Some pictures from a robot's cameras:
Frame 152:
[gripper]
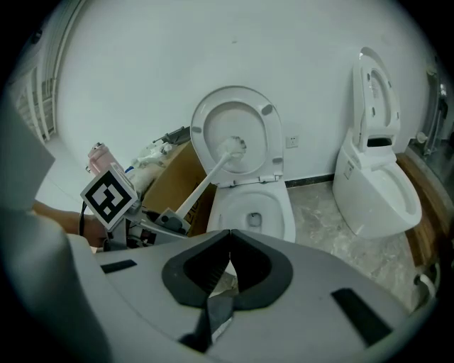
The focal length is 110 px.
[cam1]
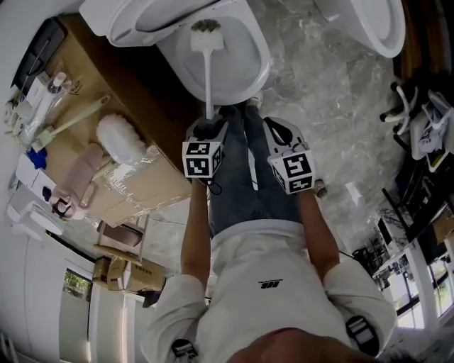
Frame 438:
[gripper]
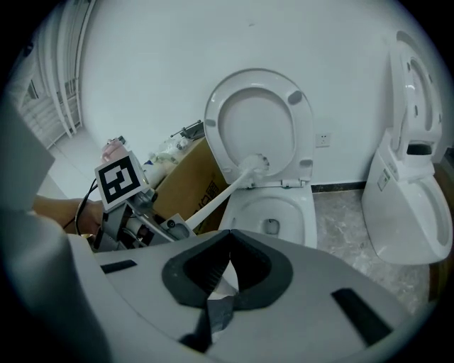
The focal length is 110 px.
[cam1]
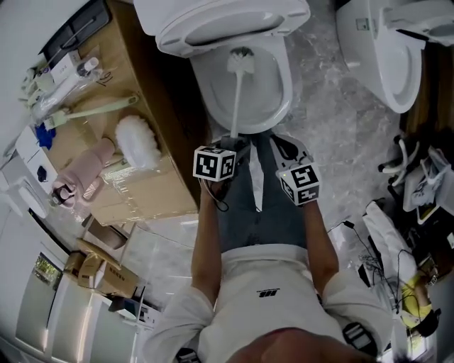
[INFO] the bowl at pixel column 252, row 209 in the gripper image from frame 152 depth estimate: 0.599 metres
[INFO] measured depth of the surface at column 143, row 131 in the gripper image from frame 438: 0.770 metres
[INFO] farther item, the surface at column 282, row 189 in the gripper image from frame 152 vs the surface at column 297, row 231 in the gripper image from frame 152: The surface at column 297, row 231 in the gripper image from frame 152
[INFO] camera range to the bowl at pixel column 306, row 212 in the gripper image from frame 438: 0.317 metres
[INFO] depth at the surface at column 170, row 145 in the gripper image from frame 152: 0.552 metres
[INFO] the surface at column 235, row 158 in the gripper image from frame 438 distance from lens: 0.416 metres
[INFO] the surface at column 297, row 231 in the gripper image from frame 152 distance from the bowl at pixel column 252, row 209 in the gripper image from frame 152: 0.383 metres
